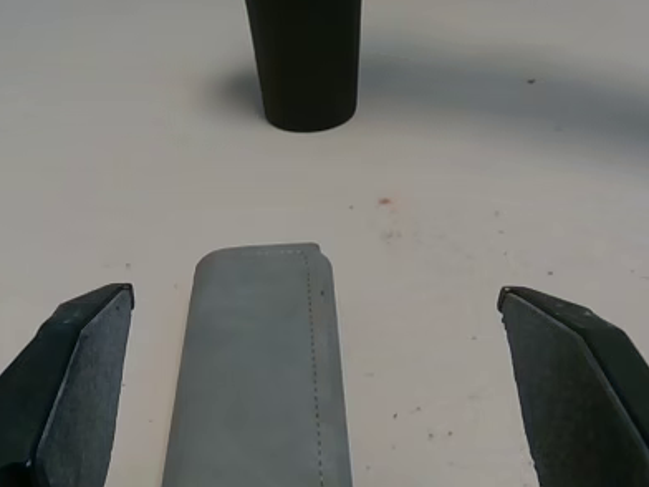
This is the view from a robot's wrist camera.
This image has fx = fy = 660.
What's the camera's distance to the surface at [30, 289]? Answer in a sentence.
The surface at [30, 289] lies at roughly 29.3 cm from the camera.
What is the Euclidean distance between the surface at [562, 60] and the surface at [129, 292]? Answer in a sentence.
The estimated distance from the surface at [129, 292] to the surface at [562, 60] is 41.3 cm.
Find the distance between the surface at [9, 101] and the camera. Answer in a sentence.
The distance between the lens and the surface at [9, 101] is 46.1 cm.
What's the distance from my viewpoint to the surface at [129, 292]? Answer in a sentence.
In camera coordinates, the surface at [129, 292] has a depth of 11.5 cm.
